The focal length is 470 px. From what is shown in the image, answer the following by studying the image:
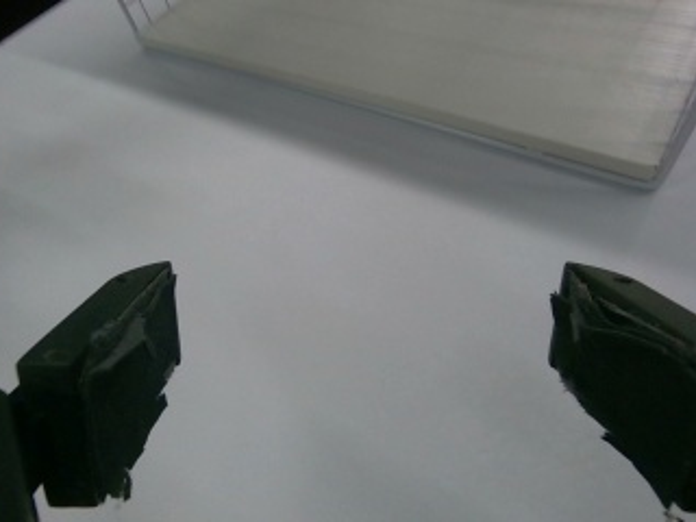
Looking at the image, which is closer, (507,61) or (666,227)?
(666,227)

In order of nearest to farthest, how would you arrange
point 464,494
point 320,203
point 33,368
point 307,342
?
point 33,368 < point 464,494 < point 307,342 < point 320,203

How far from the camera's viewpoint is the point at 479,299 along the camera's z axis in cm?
22.0

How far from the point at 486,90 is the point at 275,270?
16.2 centimetres

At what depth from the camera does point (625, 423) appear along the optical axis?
0.259 feet

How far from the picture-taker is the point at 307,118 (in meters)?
0.311

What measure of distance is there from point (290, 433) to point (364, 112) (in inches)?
8.02

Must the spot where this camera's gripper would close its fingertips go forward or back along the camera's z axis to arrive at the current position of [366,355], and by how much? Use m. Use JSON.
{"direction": "forward", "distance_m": 0.100}

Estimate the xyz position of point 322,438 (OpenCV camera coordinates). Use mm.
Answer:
(-11, 73, 195)

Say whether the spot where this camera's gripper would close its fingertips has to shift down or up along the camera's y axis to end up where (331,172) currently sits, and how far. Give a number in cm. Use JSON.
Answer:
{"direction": "up", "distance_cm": 5.8}

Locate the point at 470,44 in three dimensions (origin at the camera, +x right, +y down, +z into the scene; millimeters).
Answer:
(79, -140, 308)

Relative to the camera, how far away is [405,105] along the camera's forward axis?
28.7 cm

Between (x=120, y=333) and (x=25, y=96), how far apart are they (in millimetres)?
411

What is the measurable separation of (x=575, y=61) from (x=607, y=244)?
0.407ft

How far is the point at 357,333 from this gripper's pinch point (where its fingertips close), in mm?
110

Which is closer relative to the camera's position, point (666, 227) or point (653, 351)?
point (653, 351)

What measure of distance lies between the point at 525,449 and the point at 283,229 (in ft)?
0.515

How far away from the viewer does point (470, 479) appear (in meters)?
0.179

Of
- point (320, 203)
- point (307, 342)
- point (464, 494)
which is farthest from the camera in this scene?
point (320, 203)

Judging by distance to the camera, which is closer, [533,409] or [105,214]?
[533,409]

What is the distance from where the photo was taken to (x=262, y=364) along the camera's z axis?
0.217 meters

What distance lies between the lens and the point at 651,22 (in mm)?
293

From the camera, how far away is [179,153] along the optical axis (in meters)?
0.310

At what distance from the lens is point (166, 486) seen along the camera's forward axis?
19.2cm

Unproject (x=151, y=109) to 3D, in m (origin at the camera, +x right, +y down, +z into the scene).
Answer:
(-0.147, -0.113, 0.343)

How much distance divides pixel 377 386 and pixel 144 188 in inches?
7.77

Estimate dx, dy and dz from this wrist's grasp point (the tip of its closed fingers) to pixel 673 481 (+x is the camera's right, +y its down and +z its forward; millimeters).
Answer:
(44, 26, -42)
